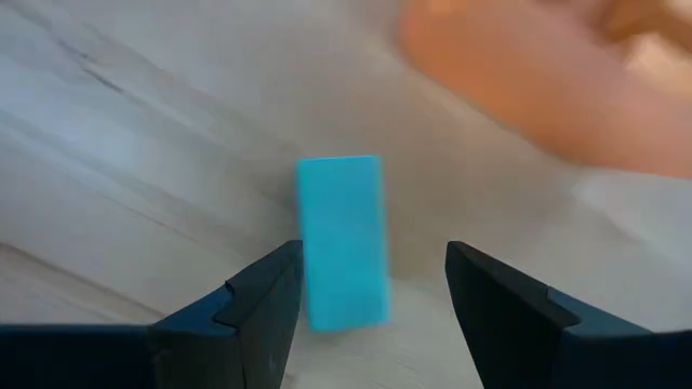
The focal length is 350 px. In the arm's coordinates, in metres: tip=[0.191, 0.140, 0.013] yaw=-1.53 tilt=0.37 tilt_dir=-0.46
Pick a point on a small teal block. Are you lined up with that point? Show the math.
Small teal block: pixel (340, 182)
Where the gripper would land: (374, 254)
Error right in the picture ≈ -0.012 m
Error up in the picture ≈ 0.025 m
Picture right, in the arm's axes = (cos(yaw), sin(yaw)) = (cos(-1.53), sin(-1.53)) = (0.041, -0.999)
Picture up, in the arm's axes = (-sin(yaw), cos(yaw)) = (0.999, 0.041)
Move = error right * picture right + error up * picture up = -0.012 * (0.041, -0.999) + 0.025 * (0.999, 0.041) = (0.024, 0.013) m
Goal = tip + move = (0.191, 0.140) + (0.024, 0.013) = (0.215, 0.153) m
Length of the move = sqrt(0.024^2 + 0.013^2) = 0.027 m
Lined up (within 0.02 m)? 0.027 >= 0.02, so no
